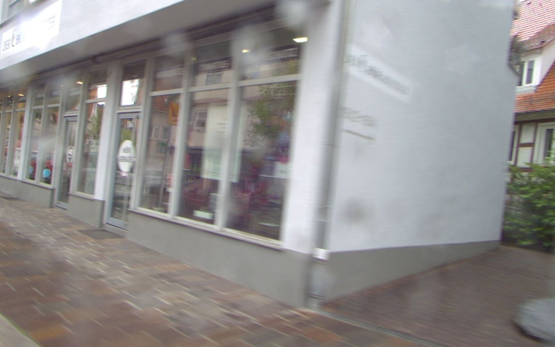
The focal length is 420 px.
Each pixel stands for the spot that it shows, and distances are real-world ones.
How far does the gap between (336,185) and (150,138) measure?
3848 mm

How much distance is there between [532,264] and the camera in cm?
964

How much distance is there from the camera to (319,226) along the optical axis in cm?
492

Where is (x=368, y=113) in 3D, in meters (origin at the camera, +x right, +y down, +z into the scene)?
(1.19, -0.76, 5.64)

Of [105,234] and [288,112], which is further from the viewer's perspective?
[105,234]

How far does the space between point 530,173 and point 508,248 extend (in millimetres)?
2568

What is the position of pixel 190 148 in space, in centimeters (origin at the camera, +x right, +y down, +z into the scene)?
(-144, -40, 677)

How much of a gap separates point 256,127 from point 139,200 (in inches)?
191

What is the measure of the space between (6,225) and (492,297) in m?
8.13

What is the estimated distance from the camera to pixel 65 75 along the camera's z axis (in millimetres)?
9859

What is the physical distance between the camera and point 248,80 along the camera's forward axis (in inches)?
225

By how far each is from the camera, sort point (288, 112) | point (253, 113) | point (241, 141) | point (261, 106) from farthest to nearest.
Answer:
1. point (253, 113)
2. point (261, 106)
3. point (241, 141)
4. point (288, 112)

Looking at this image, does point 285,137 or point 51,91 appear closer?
point 285,137

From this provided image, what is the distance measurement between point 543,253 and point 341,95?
9.80m

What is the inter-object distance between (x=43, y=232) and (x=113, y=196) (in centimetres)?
143

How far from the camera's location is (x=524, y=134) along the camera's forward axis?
15.2 m

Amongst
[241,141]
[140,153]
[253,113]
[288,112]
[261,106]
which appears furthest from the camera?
[253,113]

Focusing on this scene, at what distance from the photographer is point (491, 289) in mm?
6760

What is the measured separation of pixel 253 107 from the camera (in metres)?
10.6

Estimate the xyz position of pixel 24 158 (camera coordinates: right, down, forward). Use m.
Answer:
(-7.23, -0.41, 11.35)

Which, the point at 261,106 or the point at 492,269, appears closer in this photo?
the point at 492,269

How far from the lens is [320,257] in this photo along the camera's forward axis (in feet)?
15.6

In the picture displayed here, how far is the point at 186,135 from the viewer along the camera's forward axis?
6.60 metres
